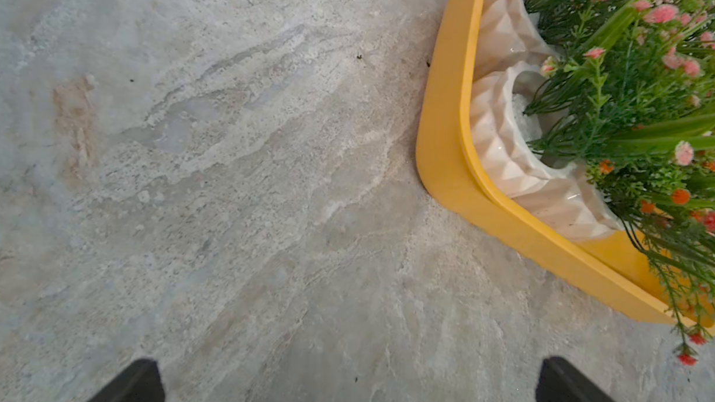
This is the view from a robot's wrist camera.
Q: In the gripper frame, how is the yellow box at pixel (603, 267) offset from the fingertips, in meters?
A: 0.181 m to the right, 0.110 m down, 0.154 m forward
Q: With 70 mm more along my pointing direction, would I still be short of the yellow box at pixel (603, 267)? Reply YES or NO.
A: YES
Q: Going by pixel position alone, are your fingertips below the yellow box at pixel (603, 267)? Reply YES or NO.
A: YES
